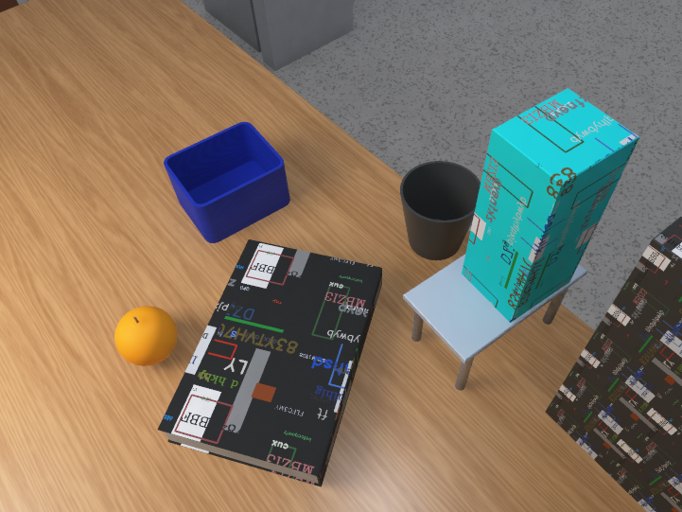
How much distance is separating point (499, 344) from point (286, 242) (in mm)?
278

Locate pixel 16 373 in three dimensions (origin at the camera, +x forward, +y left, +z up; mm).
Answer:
(640, 349, -126)

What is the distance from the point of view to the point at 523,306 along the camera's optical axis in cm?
53.3

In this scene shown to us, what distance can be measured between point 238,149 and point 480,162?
122.0 cm

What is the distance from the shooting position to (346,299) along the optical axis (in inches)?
24.99

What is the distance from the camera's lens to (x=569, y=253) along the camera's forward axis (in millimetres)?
506

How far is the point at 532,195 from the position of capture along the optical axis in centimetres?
42.7

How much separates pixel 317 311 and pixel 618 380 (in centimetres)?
29.5

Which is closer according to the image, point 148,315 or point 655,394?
point 655,394

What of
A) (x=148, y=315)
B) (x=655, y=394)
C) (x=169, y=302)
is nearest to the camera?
(x=655, y=394)

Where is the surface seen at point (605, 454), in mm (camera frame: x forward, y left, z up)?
(537, -240, -180)

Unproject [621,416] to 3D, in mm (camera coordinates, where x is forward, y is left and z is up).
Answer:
(485, -230, -132)

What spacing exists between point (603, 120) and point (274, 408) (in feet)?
1.240

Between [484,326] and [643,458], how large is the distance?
166mm

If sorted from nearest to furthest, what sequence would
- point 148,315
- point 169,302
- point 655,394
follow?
point 655,394
point 148,315
point 169,302

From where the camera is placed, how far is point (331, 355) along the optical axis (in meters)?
0.597

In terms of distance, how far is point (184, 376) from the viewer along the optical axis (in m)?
0.591

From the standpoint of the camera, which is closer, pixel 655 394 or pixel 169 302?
pixel 655 394

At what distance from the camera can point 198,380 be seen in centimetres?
58.7

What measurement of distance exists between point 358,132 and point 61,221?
1311 mm

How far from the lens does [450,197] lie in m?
0.703

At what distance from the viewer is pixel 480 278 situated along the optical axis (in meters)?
0.551
